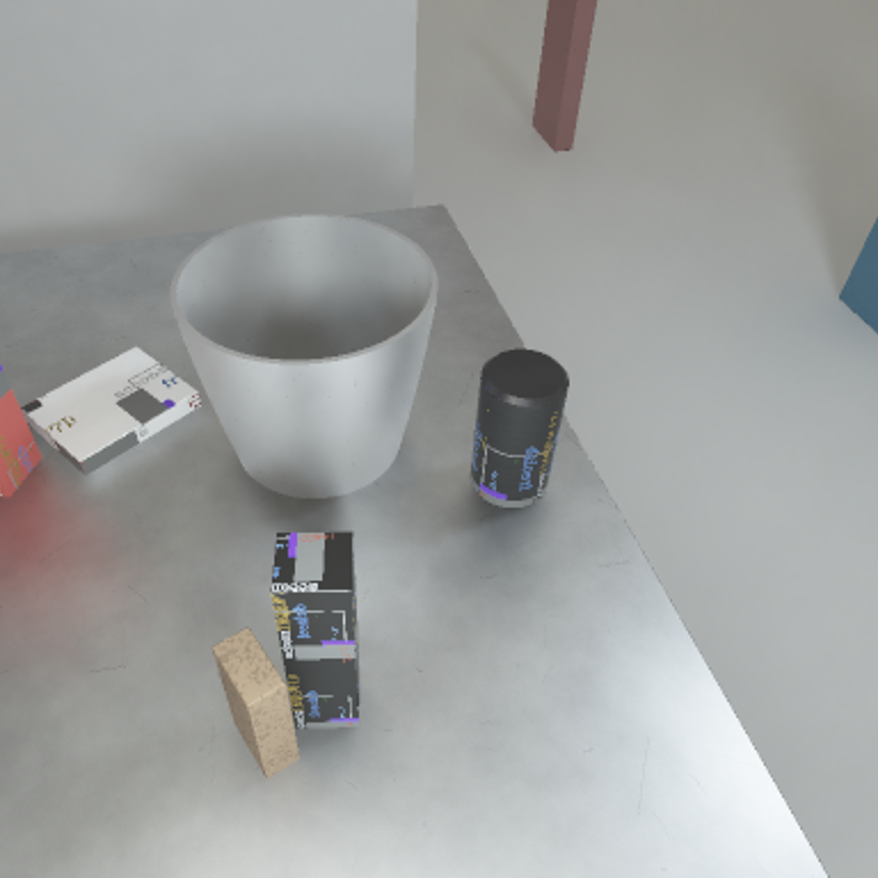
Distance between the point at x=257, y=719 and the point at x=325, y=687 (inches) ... 2
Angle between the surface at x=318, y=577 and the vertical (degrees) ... 90
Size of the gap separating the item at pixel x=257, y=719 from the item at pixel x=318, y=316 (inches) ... 6
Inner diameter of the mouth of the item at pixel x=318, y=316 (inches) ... 7
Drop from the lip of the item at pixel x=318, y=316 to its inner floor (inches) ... 6
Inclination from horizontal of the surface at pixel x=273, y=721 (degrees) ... 90
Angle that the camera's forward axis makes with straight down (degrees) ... 45
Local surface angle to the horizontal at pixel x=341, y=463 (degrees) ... 79
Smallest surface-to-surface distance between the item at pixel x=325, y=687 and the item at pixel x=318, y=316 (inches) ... 5
